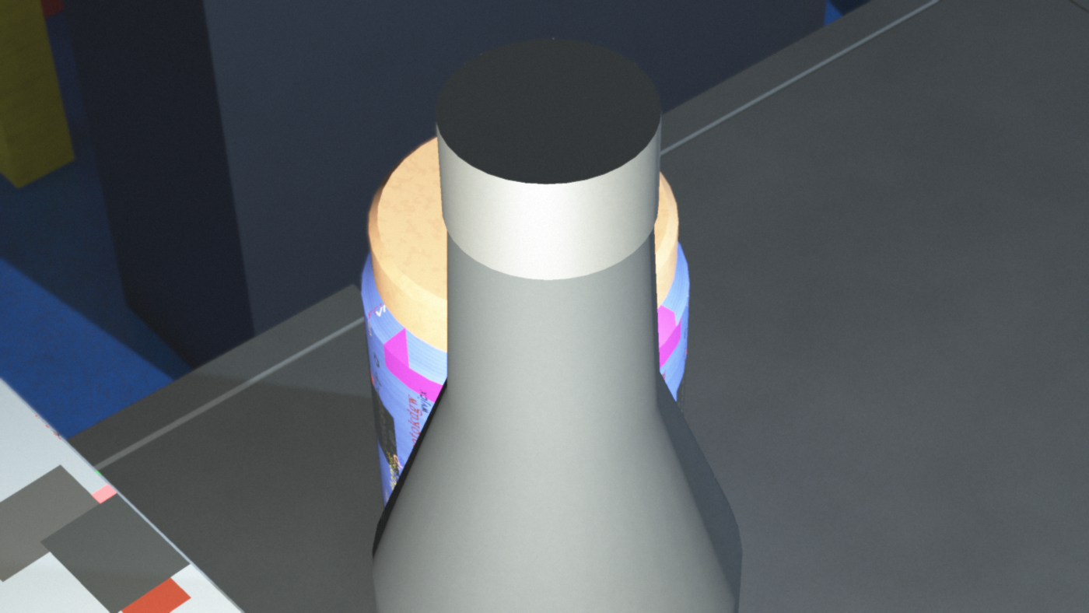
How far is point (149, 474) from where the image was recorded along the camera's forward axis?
558 mm

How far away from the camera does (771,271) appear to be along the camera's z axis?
60.6 centimetres

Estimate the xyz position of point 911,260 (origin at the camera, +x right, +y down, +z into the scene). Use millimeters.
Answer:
(99, -12, 608)

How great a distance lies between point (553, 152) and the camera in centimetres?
29.1

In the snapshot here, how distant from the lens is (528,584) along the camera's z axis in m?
0.333

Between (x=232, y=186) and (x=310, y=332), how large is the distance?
158.1cm

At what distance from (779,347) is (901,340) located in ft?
0.106

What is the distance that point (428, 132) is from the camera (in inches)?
90.63

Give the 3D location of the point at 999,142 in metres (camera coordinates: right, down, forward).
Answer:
(0.130, -0.047, 0.641)

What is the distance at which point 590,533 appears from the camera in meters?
0.330

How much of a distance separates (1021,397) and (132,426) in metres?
0.227

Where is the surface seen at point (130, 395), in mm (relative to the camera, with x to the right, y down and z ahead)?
(-458, 99, 2480)

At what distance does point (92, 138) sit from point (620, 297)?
7.049 ft

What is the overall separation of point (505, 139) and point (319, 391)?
292 millimetres

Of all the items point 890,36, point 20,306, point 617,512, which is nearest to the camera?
point 617,512

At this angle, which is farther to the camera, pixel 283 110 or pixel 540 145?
pixel 283 110

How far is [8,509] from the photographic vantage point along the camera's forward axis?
1.455ft

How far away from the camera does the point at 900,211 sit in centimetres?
62.2

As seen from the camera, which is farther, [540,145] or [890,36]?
[890,36]

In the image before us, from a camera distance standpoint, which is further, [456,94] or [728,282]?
[728,282]

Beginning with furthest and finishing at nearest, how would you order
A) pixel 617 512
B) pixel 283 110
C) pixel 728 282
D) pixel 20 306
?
pixel 20 306 → pixel 283 110 → pixel 728 282 → pixel 617 512

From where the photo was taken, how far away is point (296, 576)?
535mm

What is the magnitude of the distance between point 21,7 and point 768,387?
2.132m
